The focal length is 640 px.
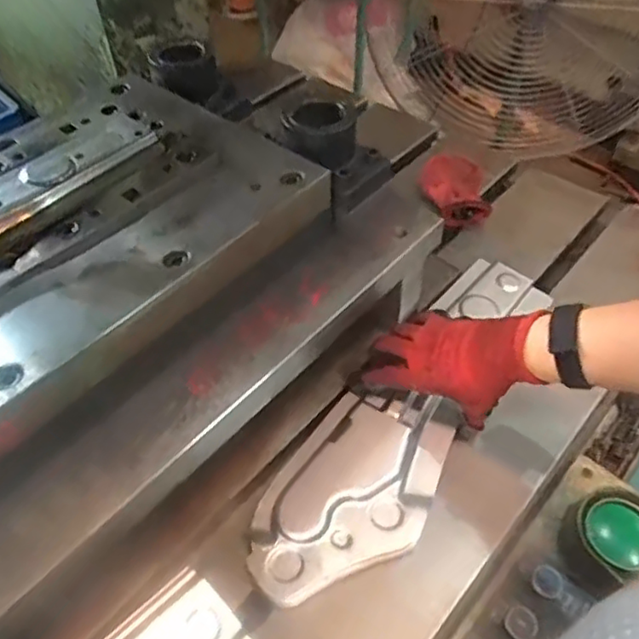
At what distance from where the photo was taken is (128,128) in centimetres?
58.2

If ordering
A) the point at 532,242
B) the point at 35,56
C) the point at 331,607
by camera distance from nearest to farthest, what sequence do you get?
1. the point at 331,607
2. the point at 532,242
3. the point at 35,56

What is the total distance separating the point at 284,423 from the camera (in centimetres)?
62.7

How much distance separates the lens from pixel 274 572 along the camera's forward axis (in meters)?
0.540

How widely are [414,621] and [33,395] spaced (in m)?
0.357

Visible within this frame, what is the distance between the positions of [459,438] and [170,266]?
336 millimetres

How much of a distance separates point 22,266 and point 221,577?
0.308 metres

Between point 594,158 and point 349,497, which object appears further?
point 594,158

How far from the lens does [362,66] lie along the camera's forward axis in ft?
9.032

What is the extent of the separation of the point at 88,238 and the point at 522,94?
250.0cm

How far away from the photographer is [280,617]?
1.740 ft

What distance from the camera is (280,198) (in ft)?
1.830

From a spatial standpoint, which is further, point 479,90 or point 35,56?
point 479,90

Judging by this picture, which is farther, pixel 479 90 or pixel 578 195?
pixel 479 90

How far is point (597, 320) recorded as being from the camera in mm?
475

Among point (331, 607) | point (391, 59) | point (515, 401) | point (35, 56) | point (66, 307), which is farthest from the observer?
point (391, 59)

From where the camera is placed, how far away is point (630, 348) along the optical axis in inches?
17.60

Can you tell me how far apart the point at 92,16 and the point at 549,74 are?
1.984 m

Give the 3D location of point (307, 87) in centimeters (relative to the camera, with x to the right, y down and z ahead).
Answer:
(-2.2, -41.0, 113.3)

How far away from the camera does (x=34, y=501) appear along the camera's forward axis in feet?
1.502

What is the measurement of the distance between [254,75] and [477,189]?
64.6cm

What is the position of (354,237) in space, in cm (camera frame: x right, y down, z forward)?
(3.4, -7.8, 61.2)

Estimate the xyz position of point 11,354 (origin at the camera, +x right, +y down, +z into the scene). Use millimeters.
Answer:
(-213, 24, 444)
